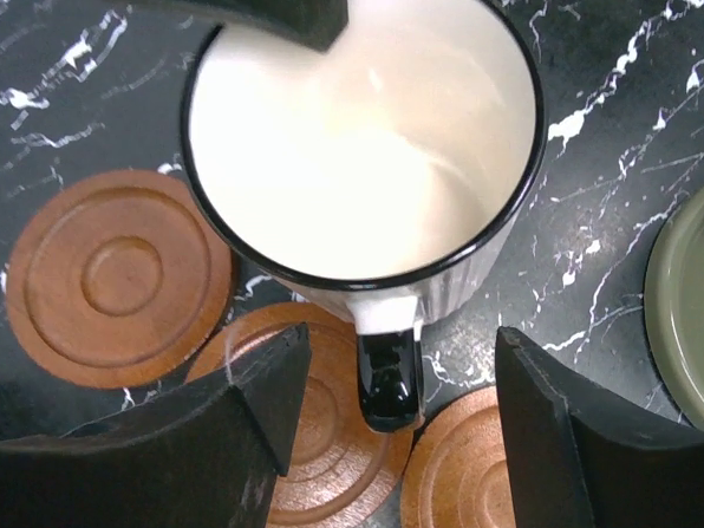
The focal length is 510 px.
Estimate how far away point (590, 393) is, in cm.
9.3
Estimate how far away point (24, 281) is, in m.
0.246
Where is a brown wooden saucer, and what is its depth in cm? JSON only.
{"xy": [456, 508], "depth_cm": 23.2}
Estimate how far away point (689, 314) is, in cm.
25.1
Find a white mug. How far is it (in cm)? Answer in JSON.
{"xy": [363, 147], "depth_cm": 16.7}
